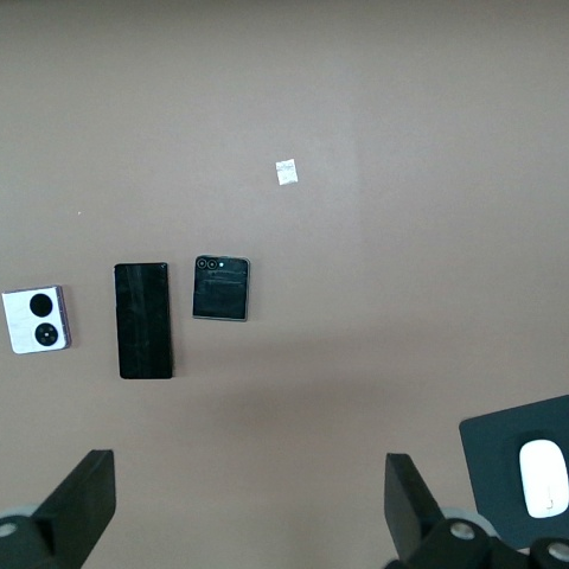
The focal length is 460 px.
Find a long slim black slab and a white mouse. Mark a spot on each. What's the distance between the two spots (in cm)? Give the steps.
Long slim black slab: at (144, 320), depth ≈ 61.7 cm
White mouse: at (547, 477), depth ≈ 61.9 cm
Gap in the image plane ≈ 58.6 cm
Depth gap = 61.9 − 61.7 = 0.2 cm
Distance = √(gap in the image plane² + depth gap²) = √(58.6² + 0.2²) = 58.6 cm
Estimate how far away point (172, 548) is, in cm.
66.3
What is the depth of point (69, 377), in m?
0.635
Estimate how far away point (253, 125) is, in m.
0.586
